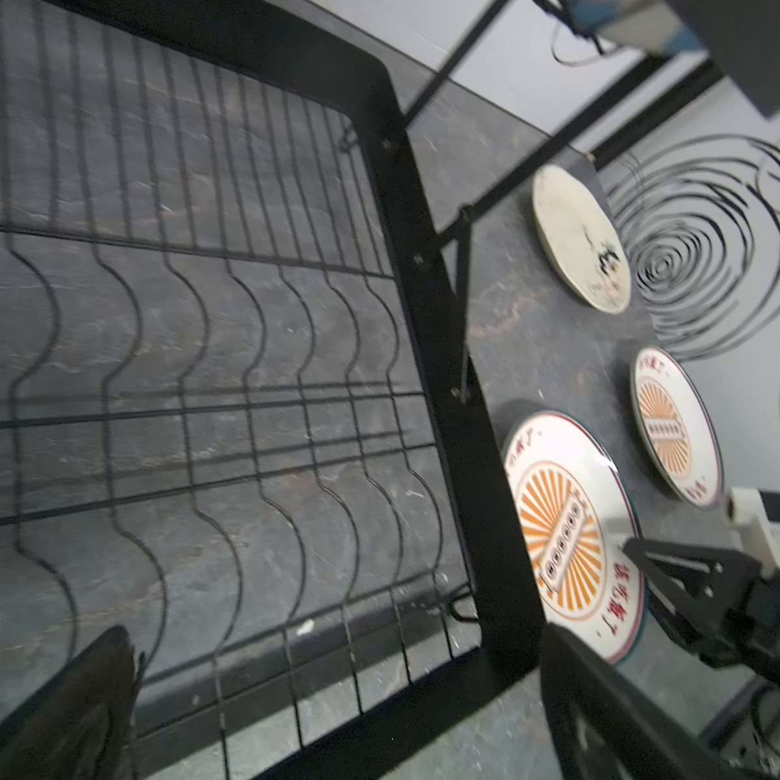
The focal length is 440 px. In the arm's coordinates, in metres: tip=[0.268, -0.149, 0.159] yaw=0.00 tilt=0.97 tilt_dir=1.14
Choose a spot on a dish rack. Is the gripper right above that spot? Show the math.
Dish rack: at (177, 440)
Going straight down, the gripper lands at: (172, 613)
Gap right in the picture: about -0.009 m
Gap up in the picture: about 0.081 m
Picture right, in the arm's axes = (cos(yaw), sin(yaw)) = (cos(0.00), sin(0.00)) = (1.000, 0.000)
Picture up, in the arm's axes = (-sin(yaw), cos(yaw)) = (0.000, 1.000)
Move = gap right * picture right + gap up * picture up = -0.009 * (1.000, 0.000) + 0.081 * (0.000, 1.000) = (-0.009, 0.081) m
Target = tip + move = (0.268, -0.149) + (-0.009, 0.081) = (0.259, -0.068) m
Length of the move = sqrt((-0.009)^2 + 0.081^2) = 0.081 m
Lined up (within 0.02 m)? 0.081 >= 0.02, so no
